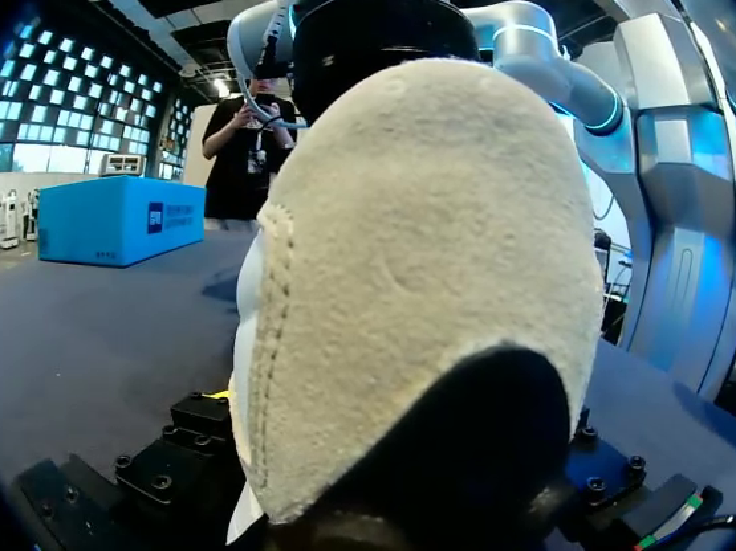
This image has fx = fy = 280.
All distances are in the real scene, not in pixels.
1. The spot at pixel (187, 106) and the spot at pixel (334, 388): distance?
approx. 630.5 cm
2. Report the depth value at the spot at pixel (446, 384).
approx. 4.5 cm
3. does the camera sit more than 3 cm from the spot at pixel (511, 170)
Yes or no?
yes
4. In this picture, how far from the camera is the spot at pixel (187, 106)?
approx. 395.6 cm
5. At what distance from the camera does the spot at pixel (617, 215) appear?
approx. 202.5 cm
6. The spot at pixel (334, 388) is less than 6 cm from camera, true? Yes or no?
yes
